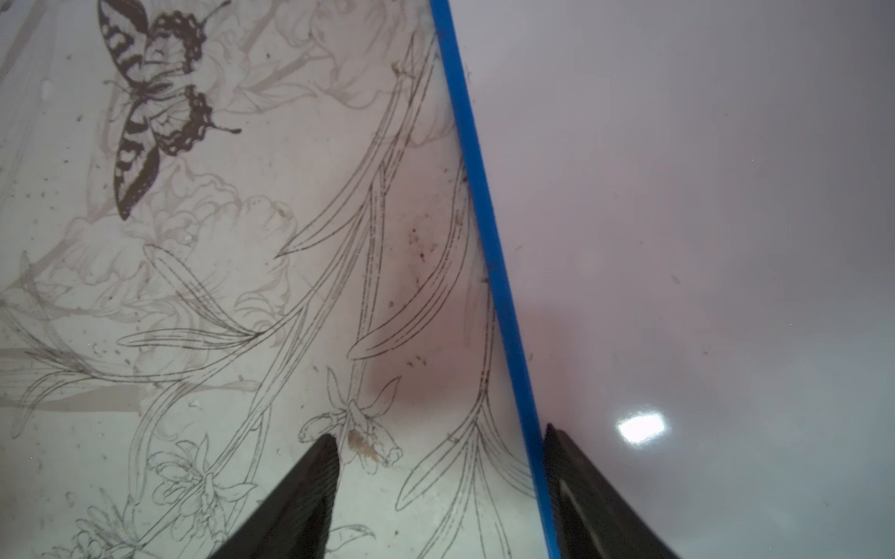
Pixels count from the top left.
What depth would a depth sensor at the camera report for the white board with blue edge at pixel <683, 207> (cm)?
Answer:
9.2
